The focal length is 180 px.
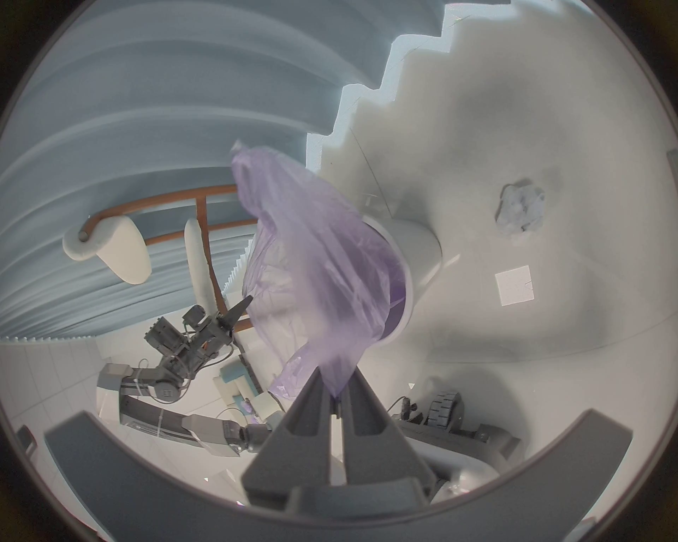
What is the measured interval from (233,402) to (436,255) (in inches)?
180.17

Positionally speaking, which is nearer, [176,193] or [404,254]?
[404,254]

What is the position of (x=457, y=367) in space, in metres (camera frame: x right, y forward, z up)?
(0.321, 0.405, -0.258)

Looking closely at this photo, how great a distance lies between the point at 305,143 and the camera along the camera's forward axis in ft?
1.889

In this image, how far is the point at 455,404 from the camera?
0.369 metres

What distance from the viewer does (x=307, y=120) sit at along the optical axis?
0.403m

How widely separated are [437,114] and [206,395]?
4951 mm

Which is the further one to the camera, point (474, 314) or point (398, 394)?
point (398, 394)

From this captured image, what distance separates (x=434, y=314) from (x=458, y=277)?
4.58 inches

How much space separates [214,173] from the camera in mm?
493

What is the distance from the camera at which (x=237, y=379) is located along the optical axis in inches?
119.46

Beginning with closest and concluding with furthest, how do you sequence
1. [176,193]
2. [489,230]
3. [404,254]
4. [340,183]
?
1. [404,254]
2. [489,230]
3. [176,193]
4. [340,183]

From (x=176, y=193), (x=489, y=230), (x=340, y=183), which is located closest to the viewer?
(x=489, y=230)

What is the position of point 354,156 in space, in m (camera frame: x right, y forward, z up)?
(0.050, 0.497, 0.348)

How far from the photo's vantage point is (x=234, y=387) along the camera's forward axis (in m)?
3.133

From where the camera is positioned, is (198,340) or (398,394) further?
(398,394)

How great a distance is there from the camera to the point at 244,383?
2962 mm

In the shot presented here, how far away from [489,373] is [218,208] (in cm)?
112.9

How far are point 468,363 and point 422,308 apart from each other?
19.4 cm

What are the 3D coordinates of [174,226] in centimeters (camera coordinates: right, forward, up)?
(-67.4, 58.9, 18.5)

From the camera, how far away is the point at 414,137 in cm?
36.2

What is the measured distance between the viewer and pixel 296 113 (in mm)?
372

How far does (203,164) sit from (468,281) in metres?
0.733
